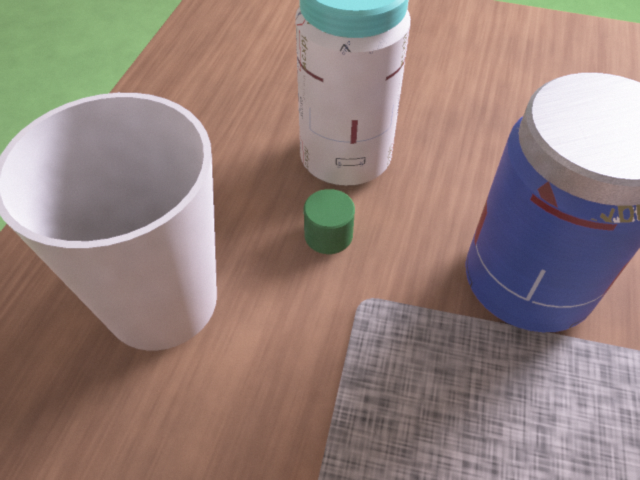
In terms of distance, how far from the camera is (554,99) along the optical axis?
0.802ft

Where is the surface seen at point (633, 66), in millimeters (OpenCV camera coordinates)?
(240, -133, 449)

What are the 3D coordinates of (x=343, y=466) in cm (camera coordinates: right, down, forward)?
(1.1, 10.4, 26.9)

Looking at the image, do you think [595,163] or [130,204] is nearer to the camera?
[595,163]

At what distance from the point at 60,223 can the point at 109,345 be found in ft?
0.24

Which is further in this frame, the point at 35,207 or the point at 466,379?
the point at 466,379

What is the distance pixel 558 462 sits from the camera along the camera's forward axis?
27.0cm

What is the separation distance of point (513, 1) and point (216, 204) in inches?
70.28

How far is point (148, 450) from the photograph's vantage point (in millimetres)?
275

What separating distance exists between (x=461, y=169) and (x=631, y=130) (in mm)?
154

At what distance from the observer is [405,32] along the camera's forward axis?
29.9cm

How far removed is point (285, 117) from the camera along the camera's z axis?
414mm

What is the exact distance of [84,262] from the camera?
22.1 cm

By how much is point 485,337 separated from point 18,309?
0.829 feet

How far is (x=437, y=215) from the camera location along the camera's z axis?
36.1 centimetres

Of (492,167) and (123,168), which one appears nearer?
(123,168)

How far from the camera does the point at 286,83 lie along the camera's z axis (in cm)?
43.6
